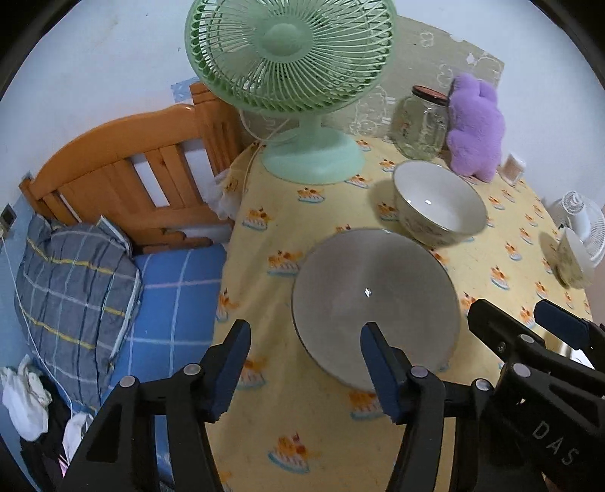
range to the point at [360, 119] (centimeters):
39.6
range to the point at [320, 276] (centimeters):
17.6
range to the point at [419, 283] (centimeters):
17.5
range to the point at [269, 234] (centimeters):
27.0
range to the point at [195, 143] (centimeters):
41.6
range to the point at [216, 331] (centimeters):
21.0
